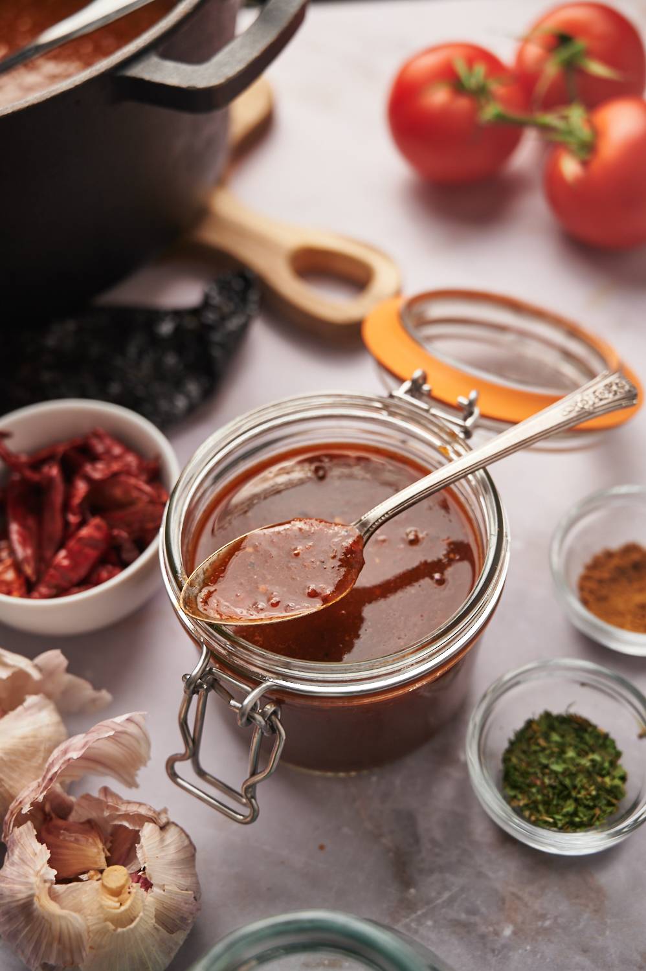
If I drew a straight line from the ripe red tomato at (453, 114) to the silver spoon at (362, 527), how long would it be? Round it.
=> around 23 cm
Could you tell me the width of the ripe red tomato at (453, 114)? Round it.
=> around 6 cm
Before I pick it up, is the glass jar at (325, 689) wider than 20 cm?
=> no
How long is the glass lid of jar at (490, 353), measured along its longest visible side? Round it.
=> around 11 cm
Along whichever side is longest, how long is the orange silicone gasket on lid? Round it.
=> around 10 cm
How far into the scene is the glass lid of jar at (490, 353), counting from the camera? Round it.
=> around 56 cm
